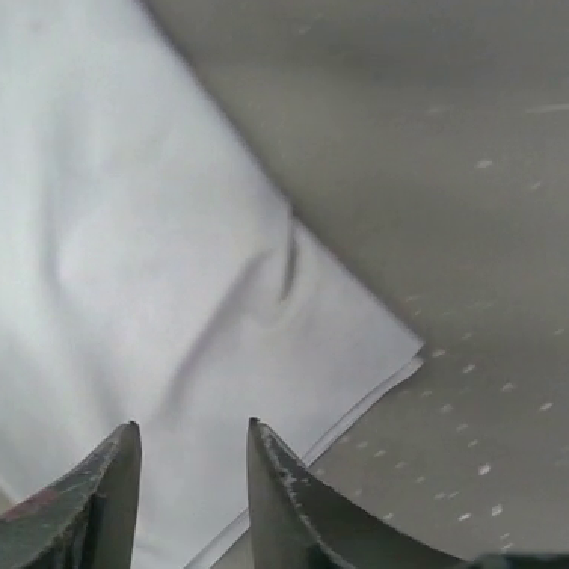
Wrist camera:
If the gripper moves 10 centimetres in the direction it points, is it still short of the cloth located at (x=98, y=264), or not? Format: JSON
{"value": false}
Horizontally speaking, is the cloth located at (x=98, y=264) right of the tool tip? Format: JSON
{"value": false}
